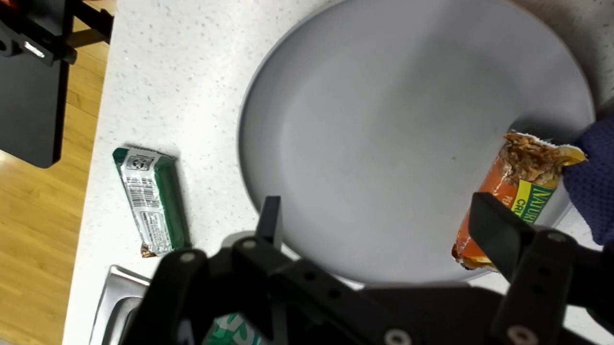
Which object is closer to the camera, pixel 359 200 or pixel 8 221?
pixel 359 200

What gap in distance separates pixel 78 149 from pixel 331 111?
1.46m

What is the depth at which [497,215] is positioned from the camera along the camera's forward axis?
13.8 centimetres

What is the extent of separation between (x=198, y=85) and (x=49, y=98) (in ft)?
0.78

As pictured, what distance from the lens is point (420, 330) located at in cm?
8.3

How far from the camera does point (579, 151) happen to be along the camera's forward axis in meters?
0.23

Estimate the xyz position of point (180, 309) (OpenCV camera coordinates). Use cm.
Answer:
(-3.2, 3.4, 8.7)

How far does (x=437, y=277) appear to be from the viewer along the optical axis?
332 mm

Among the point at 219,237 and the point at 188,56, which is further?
the point at 219,237

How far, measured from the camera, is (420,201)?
0.998ft

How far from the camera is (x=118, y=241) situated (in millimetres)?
395

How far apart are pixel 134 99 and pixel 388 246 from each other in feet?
0.86

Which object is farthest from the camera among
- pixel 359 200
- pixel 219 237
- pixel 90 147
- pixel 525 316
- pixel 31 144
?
pixel 90 147

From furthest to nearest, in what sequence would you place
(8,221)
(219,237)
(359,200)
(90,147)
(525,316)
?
(8,221), (90,147), (219,237), (359,200), (525,316)

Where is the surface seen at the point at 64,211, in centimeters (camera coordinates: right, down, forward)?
(-109.2, 17.1, 156.6)

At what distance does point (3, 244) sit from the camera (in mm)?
1738

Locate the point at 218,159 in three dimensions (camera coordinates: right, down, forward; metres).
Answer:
(-0.082, -0.012, 0.320)

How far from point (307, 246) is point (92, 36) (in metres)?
0.33

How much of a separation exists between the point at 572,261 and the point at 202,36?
26.3cm

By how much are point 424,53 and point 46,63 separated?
367 mm

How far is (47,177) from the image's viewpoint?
1.49 meters

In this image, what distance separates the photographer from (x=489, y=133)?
266 mm

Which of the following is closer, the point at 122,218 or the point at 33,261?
the point at 122,218
